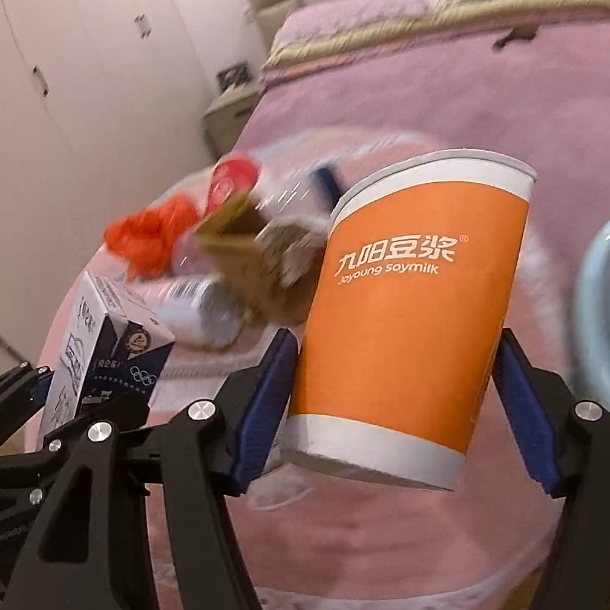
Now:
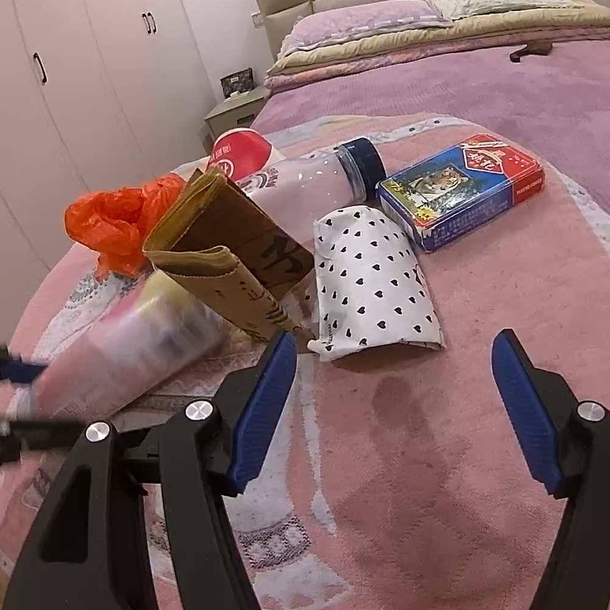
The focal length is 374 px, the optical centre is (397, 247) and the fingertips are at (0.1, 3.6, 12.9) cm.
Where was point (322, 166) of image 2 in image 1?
[297, 190]
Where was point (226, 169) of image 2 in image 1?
[224, 191]
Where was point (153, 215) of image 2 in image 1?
[170, 232]
